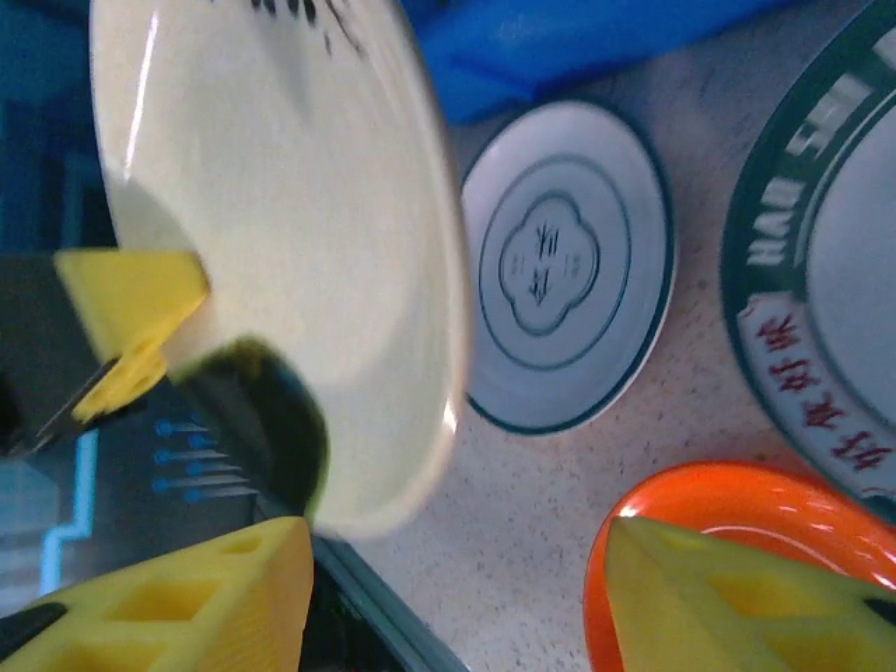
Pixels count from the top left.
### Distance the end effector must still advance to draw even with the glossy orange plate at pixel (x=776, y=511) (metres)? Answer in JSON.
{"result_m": 0.079}

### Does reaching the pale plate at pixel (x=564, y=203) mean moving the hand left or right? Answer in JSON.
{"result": "right"}

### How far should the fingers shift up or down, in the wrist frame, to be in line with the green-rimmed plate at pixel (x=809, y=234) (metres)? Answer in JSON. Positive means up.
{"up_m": 0.021}

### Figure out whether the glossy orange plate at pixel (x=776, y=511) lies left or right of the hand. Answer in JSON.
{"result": "right"}

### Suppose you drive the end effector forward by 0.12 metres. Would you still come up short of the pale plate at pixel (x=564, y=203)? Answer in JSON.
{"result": true}

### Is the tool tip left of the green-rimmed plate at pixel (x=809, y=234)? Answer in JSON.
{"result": true}

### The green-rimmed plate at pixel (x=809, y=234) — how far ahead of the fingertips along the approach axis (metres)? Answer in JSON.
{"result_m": 0.122}

